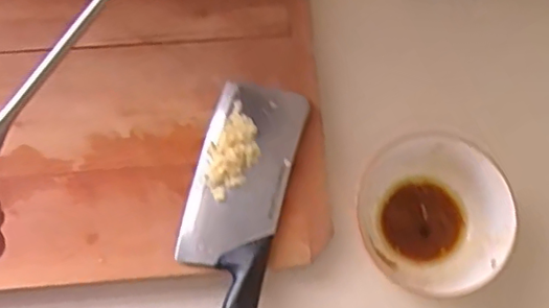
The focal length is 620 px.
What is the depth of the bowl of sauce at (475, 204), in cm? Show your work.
Opposite edges: (437, 132), (437, 298)
Real span ≈ 14.1 cm
Span in pixels = 298 − 132 = 166 px
Depth = focal length × real span ÷ span in pixels = 620 × 14.1 ÷ 166 = 52.7 cm
